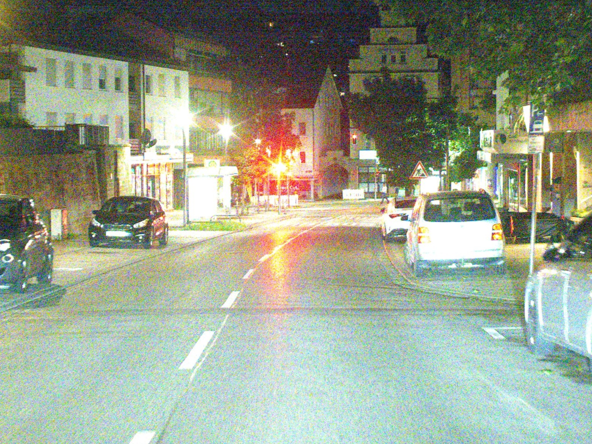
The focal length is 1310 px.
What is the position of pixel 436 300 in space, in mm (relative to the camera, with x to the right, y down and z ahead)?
(2051, 1143, 19207)

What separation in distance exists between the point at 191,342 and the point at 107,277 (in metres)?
11.6

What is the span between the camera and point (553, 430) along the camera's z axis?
28.3ft

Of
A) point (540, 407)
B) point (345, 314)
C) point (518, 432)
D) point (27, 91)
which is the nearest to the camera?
point (518, 432)

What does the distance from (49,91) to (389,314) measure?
56.6 m

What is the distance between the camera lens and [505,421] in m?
8.91

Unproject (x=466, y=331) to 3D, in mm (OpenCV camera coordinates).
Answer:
(1894, 1211, 14580)

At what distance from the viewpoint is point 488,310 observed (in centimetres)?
1758

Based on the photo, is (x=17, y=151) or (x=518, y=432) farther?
(x=17, y=151)

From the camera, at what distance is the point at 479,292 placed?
2061 centimetres

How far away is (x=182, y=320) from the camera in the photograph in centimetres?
1598

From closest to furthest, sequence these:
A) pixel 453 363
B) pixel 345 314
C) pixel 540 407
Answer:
pixel 540 407 → pixel 453 363 → pixel 345 314

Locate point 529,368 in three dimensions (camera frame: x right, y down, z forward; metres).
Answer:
(2.05, 1.28, 11.52)

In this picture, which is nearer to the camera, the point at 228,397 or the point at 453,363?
the point at 228,397

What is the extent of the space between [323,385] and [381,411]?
1.38 metres

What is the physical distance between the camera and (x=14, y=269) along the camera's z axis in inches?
782

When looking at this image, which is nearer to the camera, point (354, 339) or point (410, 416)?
point (410, 416)

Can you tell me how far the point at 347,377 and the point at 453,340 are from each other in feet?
10.3

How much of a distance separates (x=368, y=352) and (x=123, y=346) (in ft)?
8.15

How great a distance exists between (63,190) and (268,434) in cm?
3492

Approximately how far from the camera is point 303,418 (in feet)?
29.6

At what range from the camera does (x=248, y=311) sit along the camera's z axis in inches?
669

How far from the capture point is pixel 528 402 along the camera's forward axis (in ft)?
31.9
